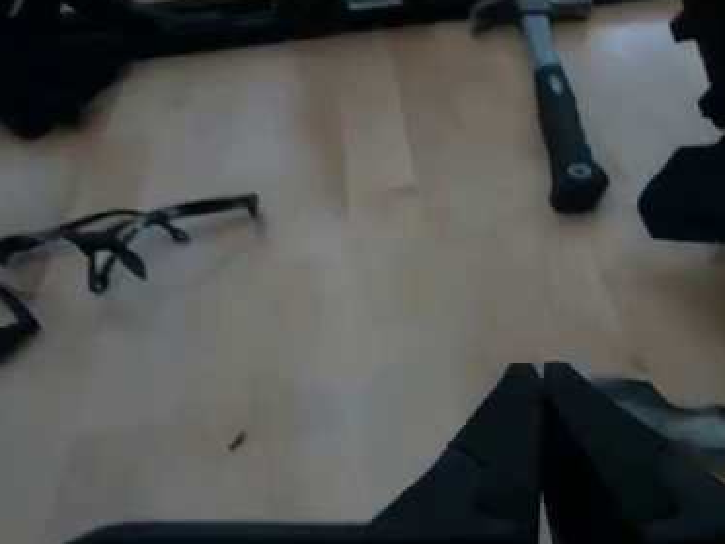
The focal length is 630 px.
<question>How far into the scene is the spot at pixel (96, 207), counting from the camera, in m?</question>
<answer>0.429 m</answer>
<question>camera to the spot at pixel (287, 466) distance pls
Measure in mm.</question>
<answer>271 mm</answer>
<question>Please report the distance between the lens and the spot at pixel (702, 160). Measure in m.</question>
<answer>0.267 m</answer>
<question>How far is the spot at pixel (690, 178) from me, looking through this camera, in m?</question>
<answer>0.263 m</answer>
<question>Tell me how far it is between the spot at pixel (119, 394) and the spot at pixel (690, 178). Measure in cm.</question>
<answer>27.9 cm</answer>
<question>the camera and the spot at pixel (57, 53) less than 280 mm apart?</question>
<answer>no</answer>
